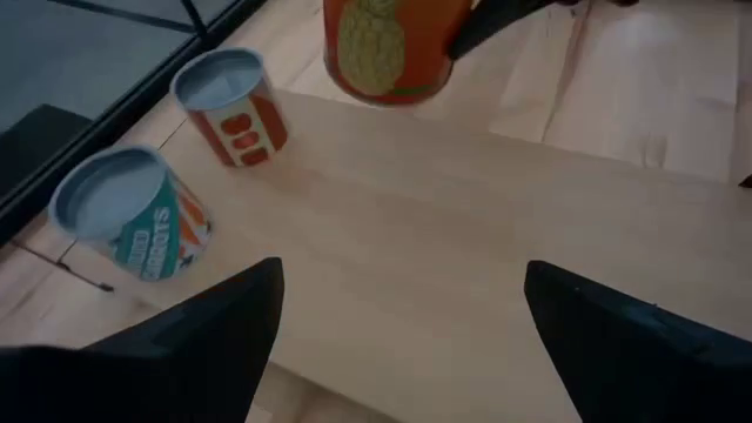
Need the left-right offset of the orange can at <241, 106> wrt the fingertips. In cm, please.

left: 10.0

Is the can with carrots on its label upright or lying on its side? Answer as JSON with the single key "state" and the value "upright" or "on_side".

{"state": "upright"}

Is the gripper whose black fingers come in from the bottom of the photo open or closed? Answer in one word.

Open

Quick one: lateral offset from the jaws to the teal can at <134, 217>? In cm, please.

left: 14.2

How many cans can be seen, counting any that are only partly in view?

Three cans

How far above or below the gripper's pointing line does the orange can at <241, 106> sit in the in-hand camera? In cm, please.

up: 3.8

